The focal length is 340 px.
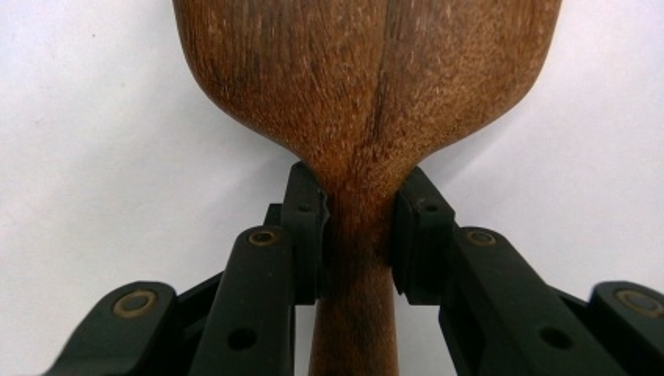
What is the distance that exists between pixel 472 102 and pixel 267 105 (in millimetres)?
40

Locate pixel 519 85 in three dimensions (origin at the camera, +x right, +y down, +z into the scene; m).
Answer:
(0.036, -0.020, 0.066)

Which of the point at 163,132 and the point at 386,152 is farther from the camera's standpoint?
the point at 163,132

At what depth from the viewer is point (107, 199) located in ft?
0.361

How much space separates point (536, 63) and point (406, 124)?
27mm

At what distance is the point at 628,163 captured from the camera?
4.31 inches

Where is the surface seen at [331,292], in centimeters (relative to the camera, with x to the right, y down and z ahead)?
(0.0, 2.5, 8.2)

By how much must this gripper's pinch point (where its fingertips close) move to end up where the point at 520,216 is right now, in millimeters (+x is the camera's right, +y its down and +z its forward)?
(53, 8, 1)

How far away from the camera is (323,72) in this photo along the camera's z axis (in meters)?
0.063

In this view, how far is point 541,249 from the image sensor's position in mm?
114

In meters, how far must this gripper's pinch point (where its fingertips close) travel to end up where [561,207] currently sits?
0.066

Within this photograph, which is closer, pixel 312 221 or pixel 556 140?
pixel 312 221

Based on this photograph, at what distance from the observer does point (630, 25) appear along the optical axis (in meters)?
0.102

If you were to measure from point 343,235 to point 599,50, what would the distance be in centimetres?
9.8

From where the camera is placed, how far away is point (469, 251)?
0.219 feet

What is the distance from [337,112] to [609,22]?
9.7cm

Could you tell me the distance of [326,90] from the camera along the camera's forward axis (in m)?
0.065

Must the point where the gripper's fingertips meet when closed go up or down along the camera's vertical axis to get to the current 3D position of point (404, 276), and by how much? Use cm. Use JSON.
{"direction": "down", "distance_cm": 1.8}

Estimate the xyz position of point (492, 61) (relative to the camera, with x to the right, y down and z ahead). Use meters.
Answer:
(0.030, -0.024, 0.063)

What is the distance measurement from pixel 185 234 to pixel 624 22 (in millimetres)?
152

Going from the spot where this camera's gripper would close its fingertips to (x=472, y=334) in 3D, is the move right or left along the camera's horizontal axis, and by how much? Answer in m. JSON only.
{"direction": "right", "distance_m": 0.017}

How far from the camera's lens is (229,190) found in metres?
0.110

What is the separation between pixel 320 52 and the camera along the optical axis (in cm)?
6.2

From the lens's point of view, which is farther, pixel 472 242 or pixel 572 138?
pixel 572 138

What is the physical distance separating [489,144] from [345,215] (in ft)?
0.198
